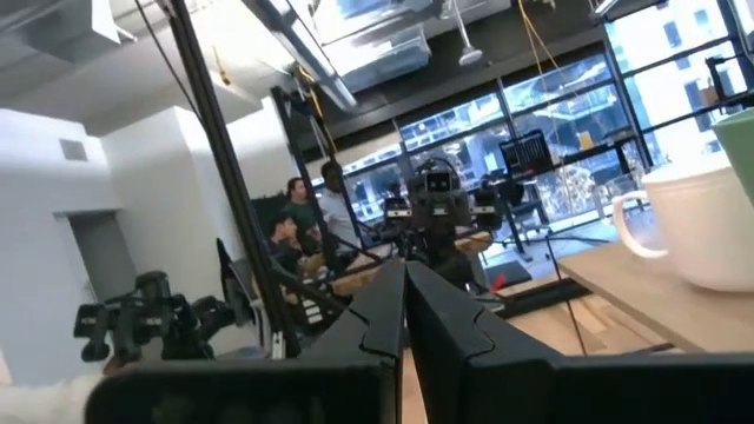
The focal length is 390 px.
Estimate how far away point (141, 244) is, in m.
3.930
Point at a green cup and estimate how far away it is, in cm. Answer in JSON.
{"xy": [734, 128], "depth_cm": 20.6}
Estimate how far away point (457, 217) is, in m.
0.586
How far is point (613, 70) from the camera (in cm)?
386.0
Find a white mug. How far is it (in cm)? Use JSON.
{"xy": [695, 194], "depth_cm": 25.5}
